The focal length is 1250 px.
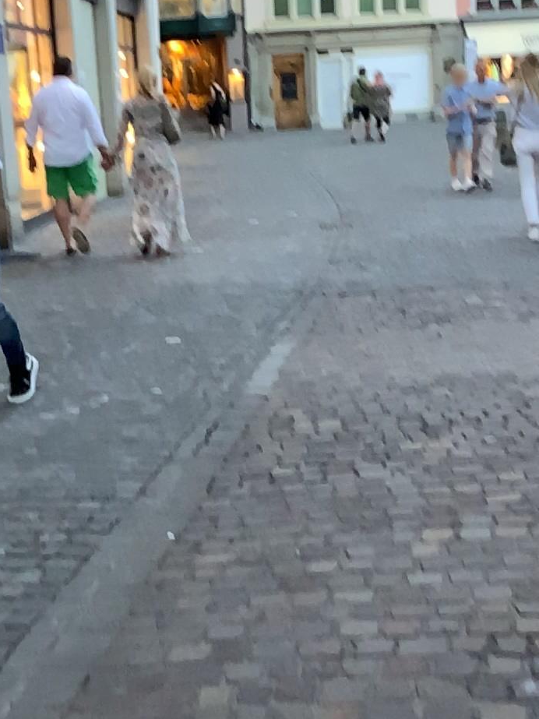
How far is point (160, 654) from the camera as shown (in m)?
3.12

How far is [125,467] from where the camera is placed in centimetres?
466

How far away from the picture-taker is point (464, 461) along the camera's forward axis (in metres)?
4.40

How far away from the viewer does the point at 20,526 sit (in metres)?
4.10

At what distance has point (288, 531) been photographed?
3859mm

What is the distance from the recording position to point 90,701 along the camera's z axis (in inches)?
114

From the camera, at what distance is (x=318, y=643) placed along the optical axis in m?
3.07
